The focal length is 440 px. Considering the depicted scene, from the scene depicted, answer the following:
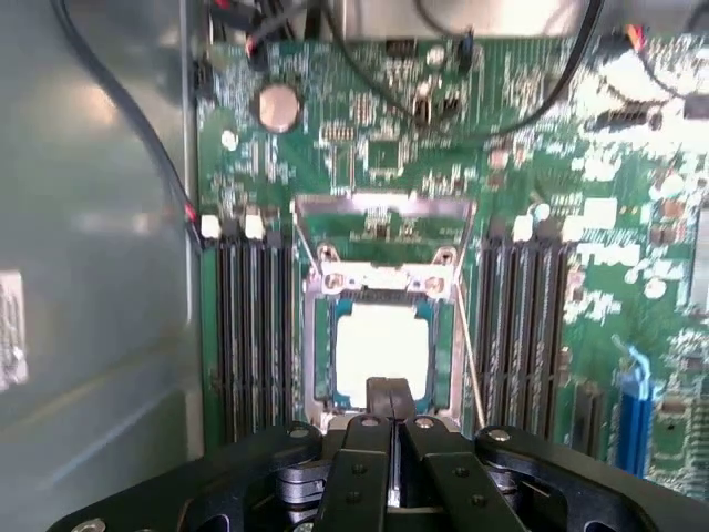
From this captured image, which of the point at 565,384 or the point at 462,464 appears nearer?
the point at 462,464

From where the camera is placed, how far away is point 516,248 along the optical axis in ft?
0.628

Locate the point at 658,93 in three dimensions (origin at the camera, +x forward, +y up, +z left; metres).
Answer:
(0.186, 0.077, -0.131)

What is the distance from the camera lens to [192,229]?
203mm

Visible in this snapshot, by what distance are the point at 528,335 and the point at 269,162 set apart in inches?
5.80

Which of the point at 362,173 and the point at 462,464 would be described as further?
the point at 362,173

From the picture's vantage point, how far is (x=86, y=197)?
0.142 meters

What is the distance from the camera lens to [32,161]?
12.0 cm

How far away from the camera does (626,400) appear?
0.658 feet

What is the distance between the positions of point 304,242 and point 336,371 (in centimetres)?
6.4

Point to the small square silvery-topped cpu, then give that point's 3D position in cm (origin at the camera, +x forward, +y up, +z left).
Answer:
[382,347], at (20.6, -3.6, -1.4)

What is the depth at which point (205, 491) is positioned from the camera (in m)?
0.082

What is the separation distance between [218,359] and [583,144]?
0.201 metres

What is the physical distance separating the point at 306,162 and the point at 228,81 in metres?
0.054

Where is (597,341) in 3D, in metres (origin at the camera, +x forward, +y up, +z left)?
(0.202, -0.033, -0.114)

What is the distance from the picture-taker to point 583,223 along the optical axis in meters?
0.196

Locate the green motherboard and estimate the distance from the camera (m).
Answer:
(531, 133), 0.194 m

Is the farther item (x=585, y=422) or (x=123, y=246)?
(x=585, y=422)

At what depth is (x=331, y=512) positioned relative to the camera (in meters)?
0.072
